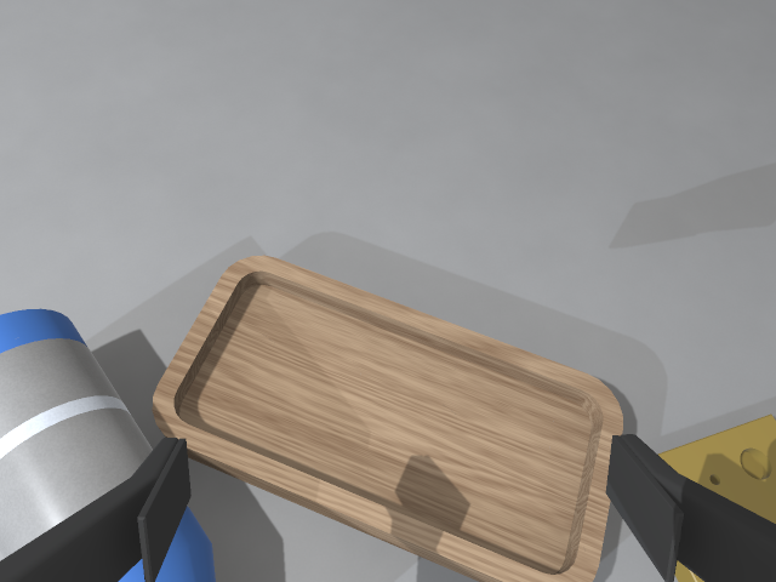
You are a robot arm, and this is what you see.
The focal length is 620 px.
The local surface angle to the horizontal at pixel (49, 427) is 13°.
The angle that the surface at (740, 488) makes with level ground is 0°.
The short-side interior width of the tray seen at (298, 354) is 73 millimetres.
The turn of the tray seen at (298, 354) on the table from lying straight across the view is 20°.
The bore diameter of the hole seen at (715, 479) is 4 millimetres.
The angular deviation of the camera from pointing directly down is 30°.
